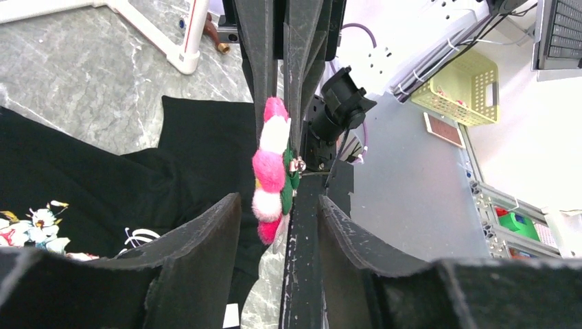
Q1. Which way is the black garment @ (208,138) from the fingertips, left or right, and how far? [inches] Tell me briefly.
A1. 5.1 inches to the left to line up with the black garment @ (208,138).

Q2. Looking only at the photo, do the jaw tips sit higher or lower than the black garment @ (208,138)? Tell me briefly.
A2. The jaw tips are lower in the photo.

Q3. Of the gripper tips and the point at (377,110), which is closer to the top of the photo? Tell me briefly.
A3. The point at (377,110) is closer to the top edge than the gripper tips.

